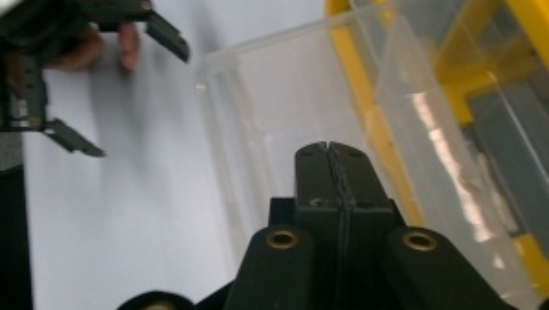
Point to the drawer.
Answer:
(267, 109)

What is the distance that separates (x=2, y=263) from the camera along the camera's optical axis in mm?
372

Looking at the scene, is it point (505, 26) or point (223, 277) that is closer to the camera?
point (505, 26)

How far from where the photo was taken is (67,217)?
33.5cm

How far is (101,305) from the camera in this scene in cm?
31.0

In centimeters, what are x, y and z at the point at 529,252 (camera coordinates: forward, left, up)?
(17.2, -11.2, -4.3)

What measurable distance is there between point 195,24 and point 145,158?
143mm

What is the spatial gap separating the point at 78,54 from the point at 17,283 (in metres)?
0.214

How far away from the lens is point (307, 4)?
15.36 inches

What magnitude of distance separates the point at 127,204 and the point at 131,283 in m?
0.063

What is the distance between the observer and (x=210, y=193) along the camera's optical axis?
0.333 m

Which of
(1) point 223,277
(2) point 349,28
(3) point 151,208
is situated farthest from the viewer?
(3) point 151,208

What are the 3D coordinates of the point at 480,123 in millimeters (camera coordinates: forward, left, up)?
(202, -107, 16)

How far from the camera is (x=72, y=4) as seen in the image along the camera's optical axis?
0.275 metres

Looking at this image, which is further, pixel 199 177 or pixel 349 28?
pixel 199 177

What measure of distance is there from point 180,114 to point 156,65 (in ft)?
0.196

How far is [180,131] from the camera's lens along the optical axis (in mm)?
355

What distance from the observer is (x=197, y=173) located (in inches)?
13.40
